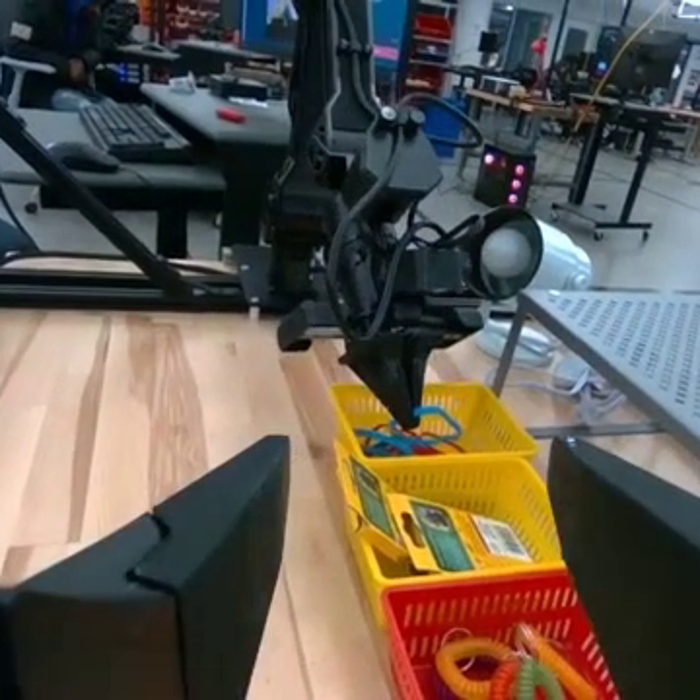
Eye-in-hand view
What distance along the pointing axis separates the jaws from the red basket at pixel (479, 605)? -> Around 204mm forward.
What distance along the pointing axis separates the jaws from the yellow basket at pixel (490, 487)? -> Around 330mm forward.
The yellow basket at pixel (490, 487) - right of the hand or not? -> yes
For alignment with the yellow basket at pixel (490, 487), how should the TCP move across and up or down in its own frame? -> Shift 92mm right and 214mm down.
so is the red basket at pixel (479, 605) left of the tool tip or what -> no
